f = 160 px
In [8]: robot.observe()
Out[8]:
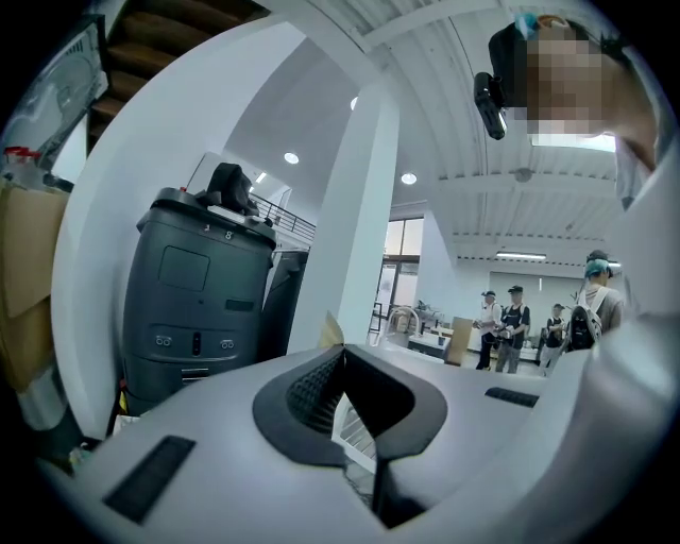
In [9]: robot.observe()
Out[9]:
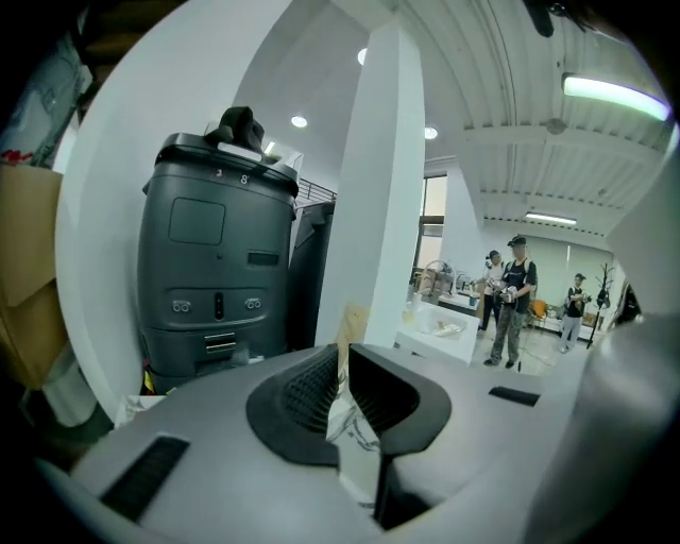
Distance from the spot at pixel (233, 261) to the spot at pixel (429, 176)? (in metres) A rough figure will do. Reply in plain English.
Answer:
6.9 metres or so.
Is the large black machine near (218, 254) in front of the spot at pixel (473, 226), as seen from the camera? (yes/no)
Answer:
yes
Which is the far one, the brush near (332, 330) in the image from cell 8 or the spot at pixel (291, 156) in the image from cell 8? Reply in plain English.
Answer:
Probably the spot at pixel (291, 156) in the image from cell 8.
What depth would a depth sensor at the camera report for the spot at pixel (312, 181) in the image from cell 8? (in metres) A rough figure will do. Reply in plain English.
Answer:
6.0 metres or so.
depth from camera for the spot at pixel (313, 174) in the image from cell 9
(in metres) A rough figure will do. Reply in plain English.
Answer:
5.9 metres.
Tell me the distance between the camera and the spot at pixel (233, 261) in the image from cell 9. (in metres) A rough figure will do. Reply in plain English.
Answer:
Roughly 0.5 metres.
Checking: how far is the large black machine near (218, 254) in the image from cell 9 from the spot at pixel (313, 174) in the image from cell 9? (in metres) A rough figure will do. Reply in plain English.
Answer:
I get 6.6 metres.
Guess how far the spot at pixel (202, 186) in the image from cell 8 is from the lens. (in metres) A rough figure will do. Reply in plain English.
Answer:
1.2 metres.
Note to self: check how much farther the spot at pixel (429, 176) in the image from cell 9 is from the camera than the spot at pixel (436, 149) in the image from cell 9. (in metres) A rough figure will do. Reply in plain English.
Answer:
It's 1.0 metres farther away.
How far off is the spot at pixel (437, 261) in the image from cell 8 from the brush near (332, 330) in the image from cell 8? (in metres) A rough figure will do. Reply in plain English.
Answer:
Around 6.0 metres, point to point.
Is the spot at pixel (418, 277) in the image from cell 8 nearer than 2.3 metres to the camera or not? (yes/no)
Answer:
no
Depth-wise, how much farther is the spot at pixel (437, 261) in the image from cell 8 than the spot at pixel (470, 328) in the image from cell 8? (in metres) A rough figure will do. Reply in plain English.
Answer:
About 1.2 metres further away.
